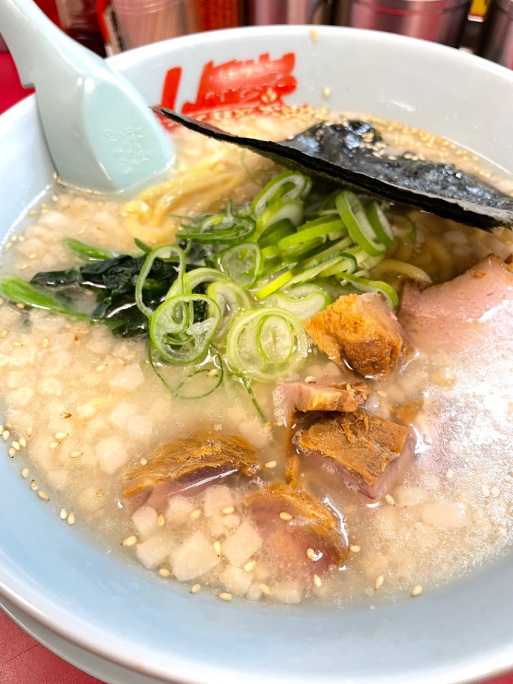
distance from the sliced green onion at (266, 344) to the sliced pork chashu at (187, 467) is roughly 4.3 centimetres
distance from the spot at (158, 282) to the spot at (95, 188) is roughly 5.5 centimetres
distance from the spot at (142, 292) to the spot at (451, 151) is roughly 13.1 centimetres
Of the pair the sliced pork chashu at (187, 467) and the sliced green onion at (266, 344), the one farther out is the sliced green onion.
